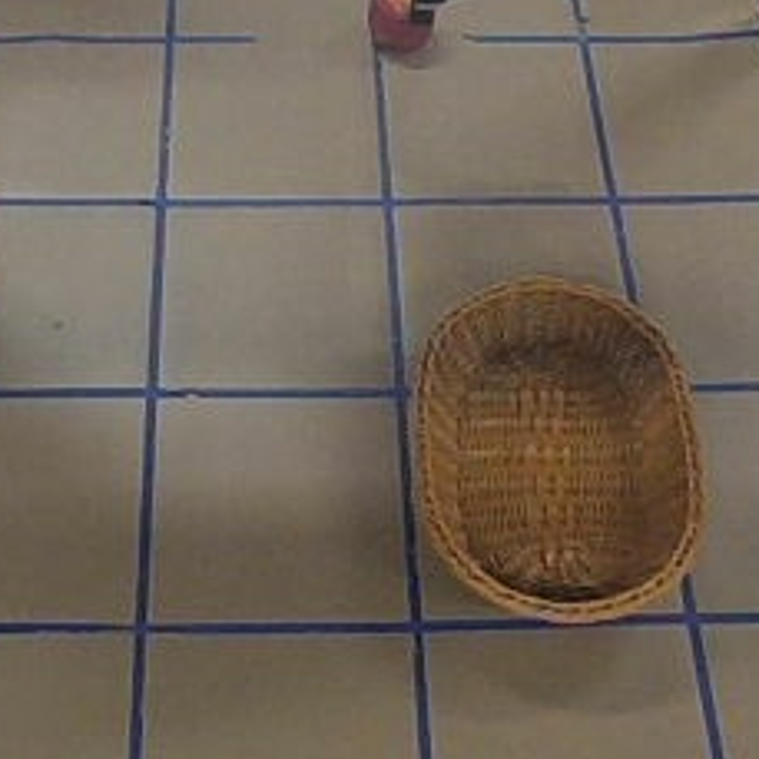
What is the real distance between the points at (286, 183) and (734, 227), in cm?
46.9
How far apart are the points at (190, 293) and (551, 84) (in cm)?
49.2
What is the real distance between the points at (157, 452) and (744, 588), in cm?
54.1
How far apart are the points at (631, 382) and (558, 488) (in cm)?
13.3
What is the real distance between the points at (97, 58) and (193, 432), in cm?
51.2
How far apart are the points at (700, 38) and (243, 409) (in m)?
0.721
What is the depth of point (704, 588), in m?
1.075
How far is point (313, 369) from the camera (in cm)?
119.3
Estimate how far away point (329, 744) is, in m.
1.009
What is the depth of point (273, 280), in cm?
125.1
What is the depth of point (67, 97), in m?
1.376
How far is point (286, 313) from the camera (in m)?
1.226
